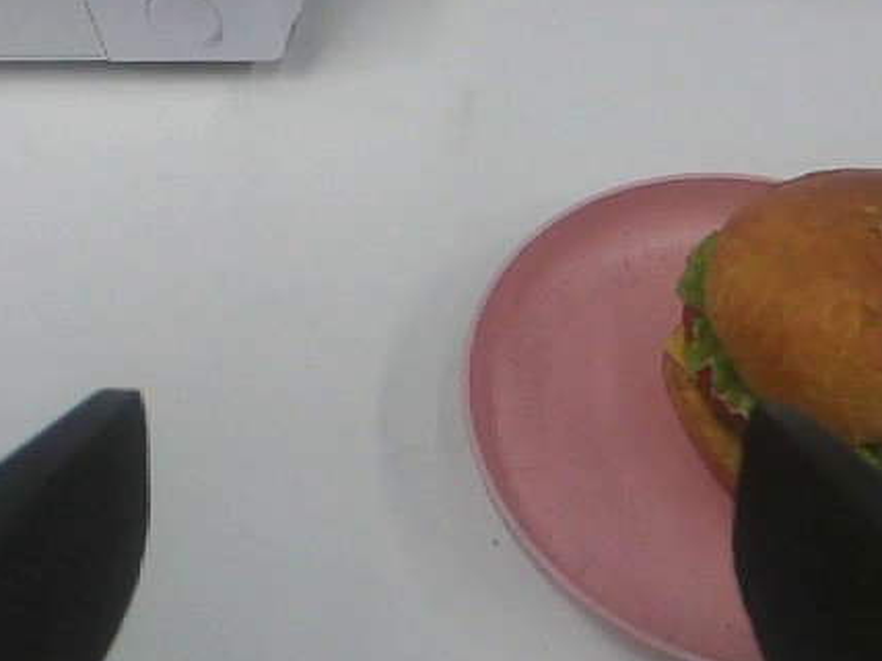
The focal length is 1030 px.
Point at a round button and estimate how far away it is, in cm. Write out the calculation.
Pixel: (180, 13)
Endpoints: (149, 16), (219, 16)
Apparent size = 219 - 149 = 70 px
True size ≈ 3.5 cm
Distance = focal length * true size / apparent size = 1030 * 3.5 / 70 = 51.5 cm
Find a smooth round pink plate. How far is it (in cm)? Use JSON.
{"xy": [598, 480], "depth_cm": 36.9}
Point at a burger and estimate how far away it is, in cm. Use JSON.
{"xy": [854, 299], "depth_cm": 32.3}
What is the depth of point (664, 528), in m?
0.355
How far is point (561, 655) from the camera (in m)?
0.334
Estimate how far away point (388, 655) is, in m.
0.342
